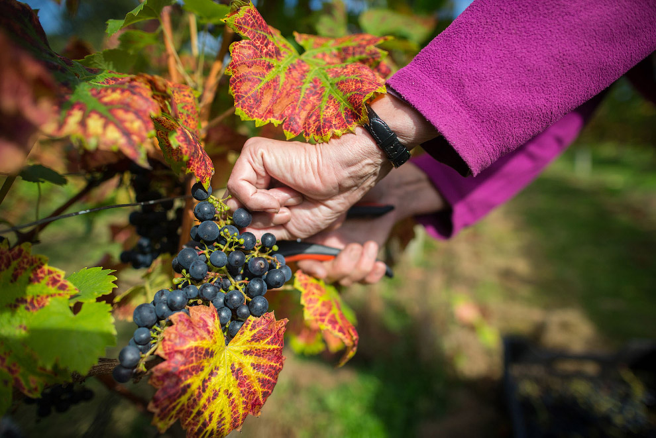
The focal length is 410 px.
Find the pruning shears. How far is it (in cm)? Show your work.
Position in the image: (330, 251)
Edge pixels: (285, 259), (393, 207)
Size in pixels = √((393 − 285)² + (259 − 207)²) = 120 px
Physical size ≈ 11.1 cm
Distance from the camera = focal length × physical size ÷ size in pixels = 410 × 11.1 ÷ 120 = 37.9 cm
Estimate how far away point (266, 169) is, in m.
0.31
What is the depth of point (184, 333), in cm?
25.0
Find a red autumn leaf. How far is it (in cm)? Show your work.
Position in the image: (179, 129)
Edge pixels: (161, 77), (206, 186)
Size in pixels = √((206 − 161)² + (186 − 77)²) = 118 px
Physical size ≈ 7.5 cm
Distance from the camera = focal length × physical size ÷ size in pixels = 410 × 7.5 ÷ 118 = 26.1 cm
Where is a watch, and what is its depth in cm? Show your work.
Position in the image: (386, 138)
Edge pixels: (364, 104), (403, 163)
Size in pixels = √((403 − 364)² + (163 − 104)²) = 71 px
Physical size ≈ 5.1 cm
Distance from the camera = focal length × physical size ÷ size in pixels = 410 × 5.1 ÷ 71 = 29.5 cm
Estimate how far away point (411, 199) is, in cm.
50.1
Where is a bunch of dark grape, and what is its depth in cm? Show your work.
Position in the image: (211, 278)
Edge pixels: (115, 378), (268, 232)
Size in pixels = √((268 − 115)² + (378 − 232)²) = 211 px
Physical size ≈ 14.6 cm
Distance from the camera = focal length × physical size ÷ size in pixels = 410 × 14.6 ÷ 211 = 28.4 cm
